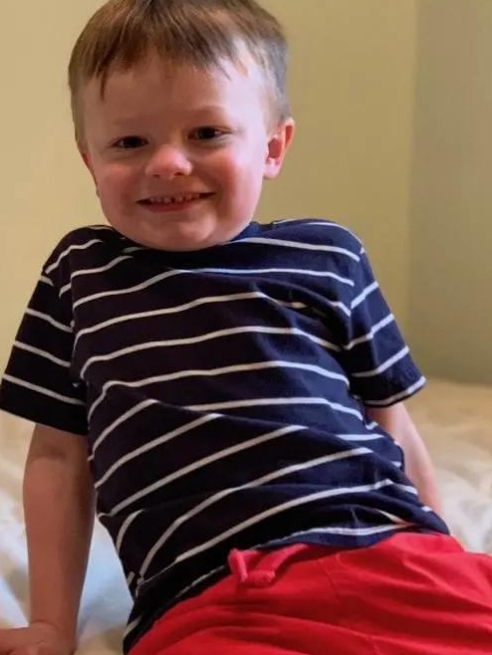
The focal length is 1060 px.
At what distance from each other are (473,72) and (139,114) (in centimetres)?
118

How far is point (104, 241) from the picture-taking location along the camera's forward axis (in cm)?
83

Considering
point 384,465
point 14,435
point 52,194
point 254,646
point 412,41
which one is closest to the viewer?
point 254,646

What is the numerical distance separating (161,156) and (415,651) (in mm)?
376

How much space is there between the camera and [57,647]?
748 mm

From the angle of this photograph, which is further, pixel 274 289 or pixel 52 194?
pixel 52 194

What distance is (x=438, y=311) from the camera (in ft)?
6.31

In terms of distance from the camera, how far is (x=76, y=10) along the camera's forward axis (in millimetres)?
1619

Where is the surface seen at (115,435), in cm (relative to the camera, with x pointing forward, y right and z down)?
(75, -9, 8)

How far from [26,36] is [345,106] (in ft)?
1.97

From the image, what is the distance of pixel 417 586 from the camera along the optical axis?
2.18 ft

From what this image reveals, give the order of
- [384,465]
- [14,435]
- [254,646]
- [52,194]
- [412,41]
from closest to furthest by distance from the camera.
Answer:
[254,646]
[384,465]
[14,435]
[52,194]
[412,41]

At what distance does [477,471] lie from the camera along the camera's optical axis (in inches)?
46.2

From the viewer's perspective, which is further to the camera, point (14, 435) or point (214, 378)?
point (14, 435)

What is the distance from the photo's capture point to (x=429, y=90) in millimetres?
1917

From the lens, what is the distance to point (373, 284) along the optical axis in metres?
0.86

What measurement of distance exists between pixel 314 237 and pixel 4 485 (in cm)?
50

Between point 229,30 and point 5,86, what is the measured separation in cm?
87

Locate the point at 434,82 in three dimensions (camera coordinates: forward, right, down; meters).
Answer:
(1.90, 0.33, -0.43)

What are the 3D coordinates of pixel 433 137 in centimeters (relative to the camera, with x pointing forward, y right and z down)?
(191, 33, -34)

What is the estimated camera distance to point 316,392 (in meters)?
0.76

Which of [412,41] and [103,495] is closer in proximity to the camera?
[103,495]

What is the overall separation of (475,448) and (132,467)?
2.14 feet
